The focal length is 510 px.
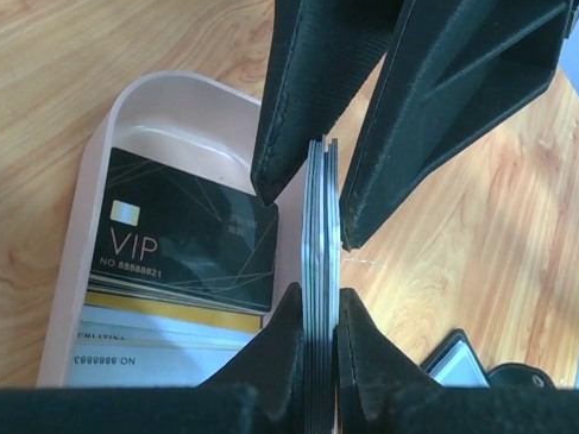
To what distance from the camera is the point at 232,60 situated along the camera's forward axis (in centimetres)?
29.5

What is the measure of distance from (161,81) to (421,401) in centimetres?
20.2

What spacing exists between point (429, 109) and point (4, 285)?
16.7cm

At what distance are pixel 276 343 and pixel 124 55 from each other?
0.667 feet

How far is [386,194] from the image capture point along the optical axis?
12.0 centimetres

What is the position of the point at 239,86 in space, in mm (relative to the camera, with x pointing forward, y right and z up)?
(293, -27, 73)

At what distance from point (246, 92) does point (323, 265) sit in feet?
0.69

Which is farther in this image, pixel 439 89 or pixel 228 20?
pixel 228 20

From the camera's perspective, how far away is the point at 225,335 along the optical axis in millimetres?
235

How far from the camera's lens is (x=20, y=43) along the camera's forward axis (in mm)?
228

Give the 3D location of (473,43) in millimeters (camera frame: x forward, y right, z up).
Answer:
(122, 45, 42)

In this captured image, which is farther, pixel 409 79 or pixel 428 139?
pixel 428 139

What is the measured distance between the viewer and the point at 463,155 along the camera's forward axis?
0.41 metres

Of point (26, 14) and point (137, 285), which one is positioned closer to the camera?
point (137, 285)

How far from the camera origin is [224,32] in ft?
0.97

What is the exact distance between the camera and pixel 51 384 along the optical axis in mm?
172

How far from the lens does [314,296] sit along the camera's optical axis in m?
0.10

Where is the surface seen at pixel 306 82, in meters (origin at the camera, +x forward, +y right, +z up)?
(0.126, 0.004, 0.033)

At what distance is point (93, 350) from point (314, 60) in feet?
0.46

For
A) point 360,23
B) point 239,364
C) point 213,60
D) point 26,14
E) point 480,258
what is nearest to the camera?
point 239,364

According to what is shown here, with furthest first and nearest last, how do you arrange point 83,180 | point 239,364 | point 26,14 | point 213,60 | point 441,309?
point 441,309 → point 213,60 → point 26,14 → point 83,180 → point 239,364

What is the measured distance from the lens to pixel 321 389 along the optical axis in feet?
0.30

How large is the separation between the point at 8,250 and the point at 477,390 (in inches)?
8.11
